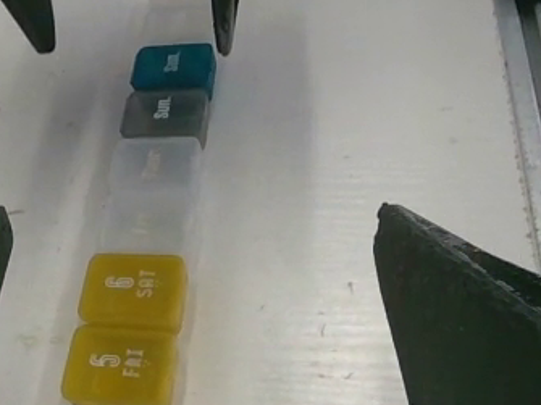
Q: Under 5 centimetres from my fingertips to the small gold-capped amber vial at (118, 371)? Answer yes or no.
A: No
